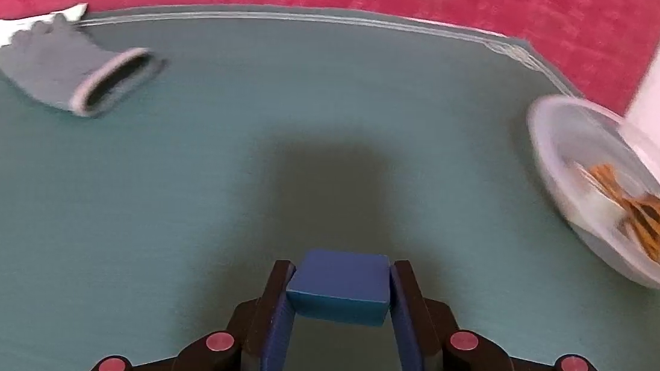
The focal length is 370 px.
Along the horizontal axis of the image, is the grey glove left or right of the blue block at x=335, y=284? Left.
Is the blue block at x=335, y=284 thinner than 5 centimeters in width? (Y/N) Y.
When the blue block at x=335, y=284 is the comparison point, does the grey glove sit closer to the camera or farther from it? Farther.
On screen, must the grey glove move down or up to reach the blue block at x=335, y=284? Down.
